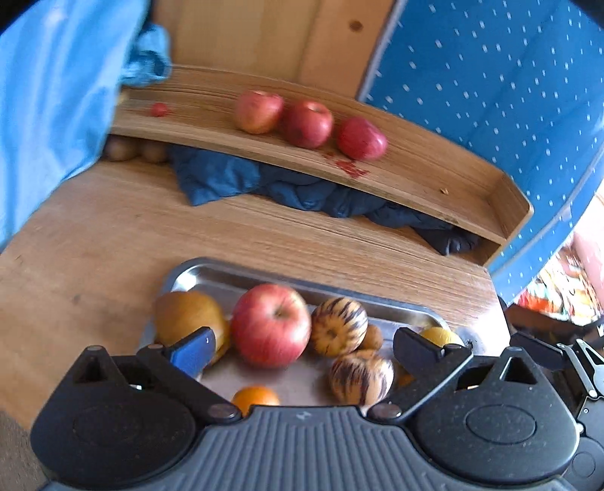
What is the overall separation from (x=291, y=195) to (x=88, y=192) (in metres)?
0.28

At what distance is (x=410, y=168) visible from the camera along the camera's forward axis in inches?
15.59

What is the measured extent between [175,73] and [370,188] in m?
0.34

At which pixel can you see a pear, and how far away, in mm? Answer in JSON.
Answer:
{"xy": [185, 317], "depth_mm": 179}

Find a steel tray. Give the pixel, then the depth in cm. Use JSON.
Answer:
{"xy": [226, 273], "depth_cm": 25.7}

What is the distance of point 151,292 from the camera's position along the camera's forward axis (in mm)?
233

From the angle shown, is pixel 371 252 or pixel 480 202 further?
pixel 480 202

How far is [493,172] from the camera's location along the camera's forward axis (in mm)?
380

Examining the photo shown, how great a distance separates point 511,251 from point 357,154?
0.39 meters

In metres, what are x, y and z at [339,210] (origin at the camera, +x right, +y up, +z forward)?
(0.047, 0.068, 0.368)

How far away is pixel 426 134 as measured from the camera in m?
0.36

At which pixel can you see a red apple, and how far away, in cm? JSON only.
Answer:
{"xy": [270, 324], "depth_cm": 19.1}

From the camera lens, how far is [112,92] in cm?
25.9

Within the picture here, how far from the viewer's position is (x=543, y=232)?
15.10 inches

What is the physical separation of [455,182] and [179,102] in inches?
18.32

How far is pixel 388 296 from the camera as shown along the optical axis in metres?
0.31

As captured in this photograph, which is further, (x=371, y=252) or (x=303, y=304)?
(x=371, y=252)

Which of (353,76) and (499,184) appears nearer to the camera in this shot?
(353,76)

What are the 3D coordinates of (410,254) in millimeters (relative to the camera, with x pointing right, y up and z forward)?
(148, 10, 369)

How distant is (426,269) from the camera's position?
0.36 meters
